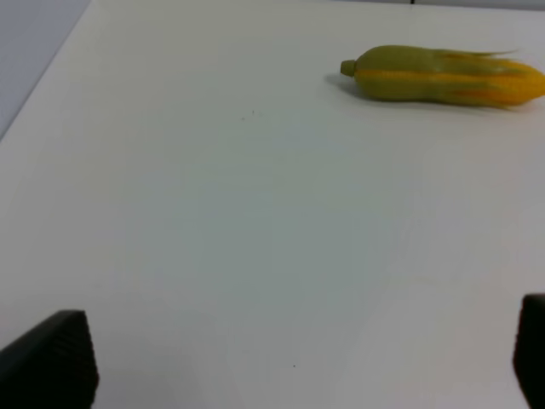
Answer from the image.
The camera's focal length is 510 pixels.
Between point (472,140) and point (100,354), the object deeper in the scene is point (472,140).
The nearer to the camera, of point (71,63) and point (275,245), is point (275,245).
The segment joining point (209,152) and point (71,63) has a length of 19.3 centimetres.
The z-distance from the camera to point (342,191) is 42.4 centimetres.
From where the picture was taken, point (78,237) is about 39.4 centimetres away.
